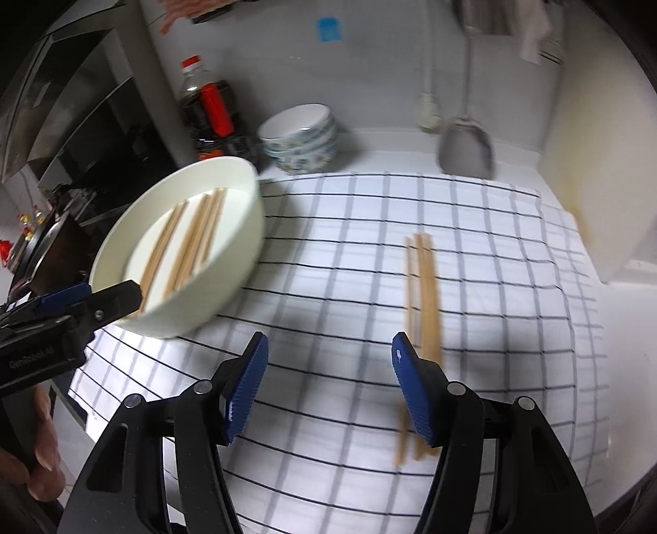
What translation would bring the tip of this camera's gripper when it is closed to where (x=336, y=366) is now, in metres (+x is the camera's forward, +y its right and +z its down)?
(0.091, 0.004, 0.042)

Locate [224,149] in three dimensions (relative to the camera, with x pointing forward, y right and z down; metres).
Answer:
(0.349, -0.174, -0.214)

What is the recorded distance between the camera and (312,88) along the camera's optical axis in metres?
0.338

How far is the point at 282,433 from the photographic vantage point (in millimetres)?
190

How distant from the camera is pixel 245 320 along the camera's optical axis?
260mm

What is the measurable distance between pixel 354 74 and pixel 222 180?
279 millimetres

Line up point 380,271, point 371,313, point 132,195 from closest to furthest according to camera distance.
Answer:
point 371,313 < point 380,271 < point 132,195

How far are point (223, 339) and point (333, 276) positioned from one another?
0.138m

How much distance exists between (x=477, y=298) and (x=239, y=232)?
24.9 centimetres

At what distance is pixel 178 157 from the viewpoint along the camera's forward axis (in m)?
0.404

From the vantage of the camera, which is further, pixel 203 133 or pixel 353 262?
pixel 203 133

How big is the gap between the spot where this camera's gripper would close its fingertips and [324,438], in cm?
11.2

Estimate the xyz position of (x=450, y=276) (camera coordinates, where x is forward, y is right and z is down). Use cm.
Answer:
(25.1, 13.0, -0.4)

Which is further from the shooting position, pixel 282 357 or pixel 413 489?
pixel 282 357

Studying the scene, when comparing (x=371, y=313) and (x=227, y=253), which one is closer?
(x=227, y=253)

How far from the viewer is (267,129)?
0.344 meters

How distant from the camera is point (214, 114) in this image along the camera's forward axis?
0.297m

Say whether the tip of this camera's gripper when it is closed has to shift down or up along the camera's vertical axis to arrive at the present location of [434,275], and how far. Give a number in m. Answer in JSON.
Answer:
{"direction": "up", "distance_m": 0.041}

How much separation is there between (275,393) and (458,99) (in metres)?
0.487

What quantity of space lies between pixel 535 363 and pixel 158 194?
1.908 feet

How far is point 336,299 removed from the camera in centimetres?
25.9

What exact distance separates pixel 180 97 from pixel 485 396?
56.9 centimetres

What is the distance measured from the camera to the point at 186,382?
225 mm

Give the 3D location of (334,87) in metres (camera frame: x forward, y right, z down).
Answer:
(0.333, 0.007, -0.323)

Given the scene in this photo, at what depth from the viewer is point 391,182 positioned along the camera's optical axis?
32.2cm

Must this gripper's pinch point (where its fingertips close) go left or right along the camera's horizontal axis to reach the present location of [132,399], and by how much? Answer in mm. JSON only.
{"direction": "left", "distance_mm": 69}

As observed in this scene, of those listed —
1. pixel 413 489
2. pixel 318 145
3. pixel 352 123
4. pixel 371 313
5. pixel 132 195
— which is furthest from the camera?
pixel 132 195
